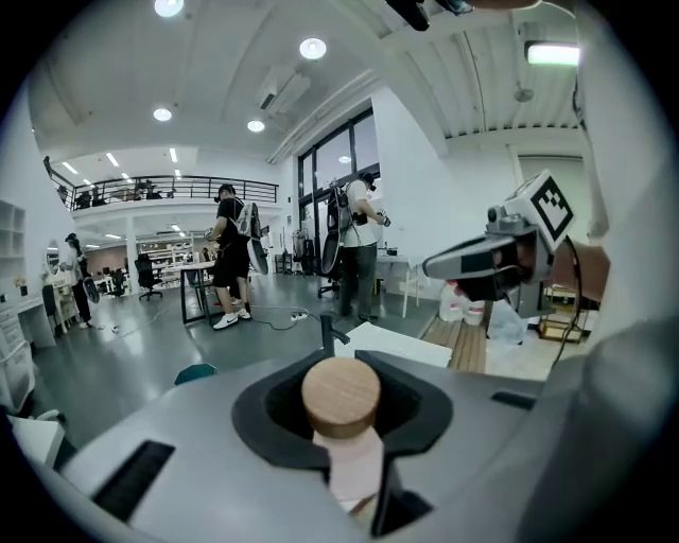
In three-dimensional space, how far apart are pixel column 207, row 158 and pixel column 195, row 335, in m?
Answer:
The distance is about 6.48 meters.
what's the real distance pixel column 267, row 346 to pixel column 331, row 292
Report lengths in m.
Answer:
Roughly 1.97 meters.
What's the length of the vector from pixel column 280, row 167 to pixel column 292, row 282, in m?
Answer:
Roughly 5.22 meters.
quick q: pixel column 267, row 346 under 0.97 meters from the cam? Reply YES or NO.
Answer:
NO
